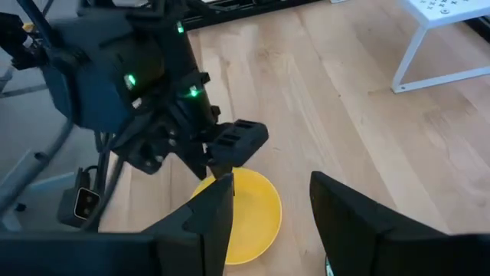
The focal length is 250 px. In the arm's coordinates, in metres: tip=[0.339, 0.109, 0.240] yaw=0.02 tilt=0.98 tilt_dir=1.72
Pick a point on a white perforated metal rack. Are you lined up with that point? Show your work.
White perforated metal rack: pixel (436, 12)
Where the gripper would land if lowered vertically: (292, 264)
Error right in the picture ≈ 0.217 m
Error up in the picture ≈ 0.269 m
Picture right, in the arm's axes = (cos(yaw), sin(yaw)) = (cos(0.02), sin(0.02)) = (1.000, 0.020)
Picture up, in the arm's axes = (-sin(yaw), cos(yaw)) = (-0.020, 1.000)
Move = error right · picture right + error up · picture up = 0.217 · (1.000, 0.020) + 0.269 · (-0.020, 1.000) = (0.212, 0.273) m
Goal = tip + move = (0.339, 0.109) + (0.212, 0.273) = (0.551, 0.382) m
Length of the move = √(0.212² + 0.273²) = 0.346 m
Lined up (within 0.02 m)? 0.346 ≥ 0.02, so no
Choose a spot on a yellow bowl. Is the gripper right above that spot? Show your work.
Yellow bowl: pixel (257, 208)
Where the gripper would land if lowered vertically: (292, 264)
Error right in the picture ≈ -0.038 m
Error up in the picture ≈ 0.064 m
Picture right, in the arm's axes = (cos(yaw), sin(yaw)) = (cos(0.02), sin(0.02)) = (1.000, 0.020)
Picture up, in the arm's axes = (-sin(yaw), cos(yaw)) = (-0.020, 1.000)
Move = error right · picture right + error up · picture up = -0.038 · (1.000, 0.020) + 0.064 · (-0.020, 1.000) = (-0.039, 0.063) m
Goal = tip + move = (0.339, 0.109) + (-0.039, 0.063) = (0.300, 0.172) m
Length of the move = √((-0.039)² + 0.063²) = 0.074 m
Lined up (within 0.02 m)? 0.074 ≥ 0.02, so no
